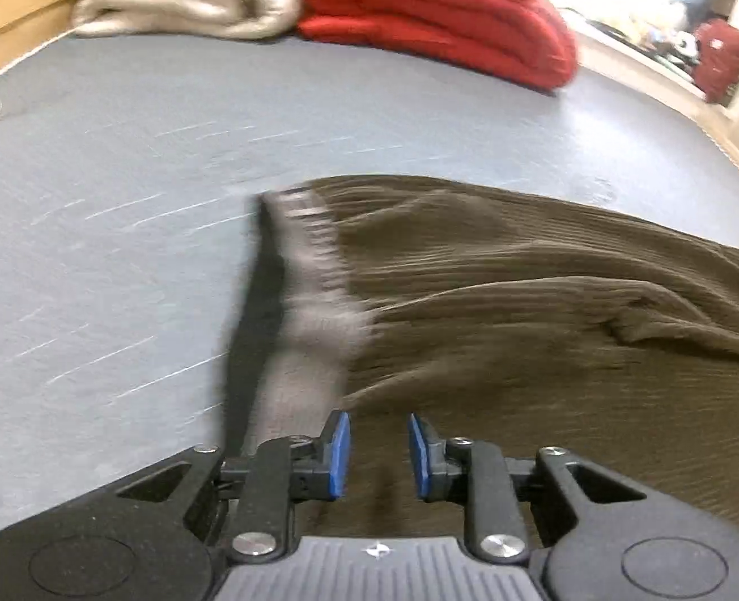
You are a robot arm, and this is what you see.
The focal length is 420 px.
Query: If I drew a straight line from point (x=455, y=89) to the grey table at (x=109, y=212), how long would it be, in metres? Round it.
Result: 0.59 metres
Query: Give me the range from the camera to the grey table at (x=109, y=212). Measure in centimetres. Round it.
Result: 34 centimetres
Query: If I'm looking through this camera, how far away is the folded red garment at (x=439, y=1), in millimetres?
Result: 650 millimetres
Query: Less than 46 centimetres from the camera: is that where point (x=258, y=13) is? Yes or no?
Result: No
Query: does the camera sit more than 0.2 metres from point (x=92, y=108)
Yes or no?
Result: Yes
